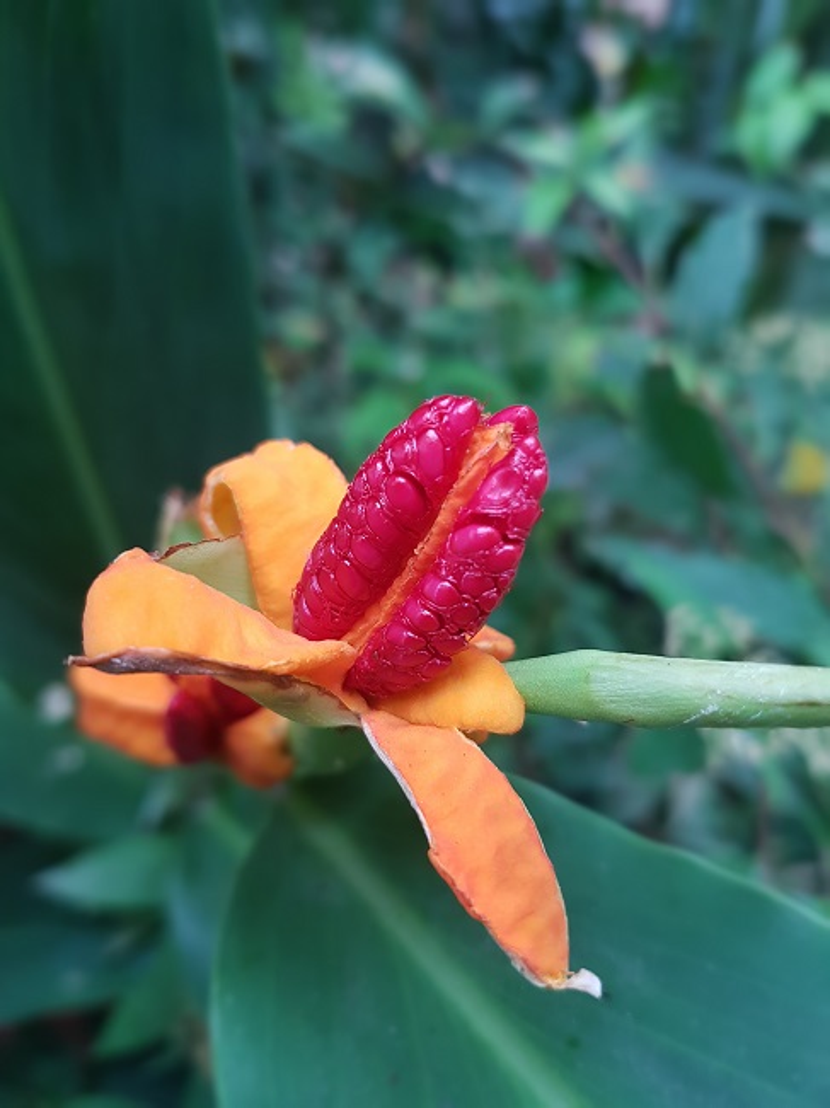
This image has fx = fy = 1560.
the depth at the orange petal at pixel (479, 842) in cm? 12.4
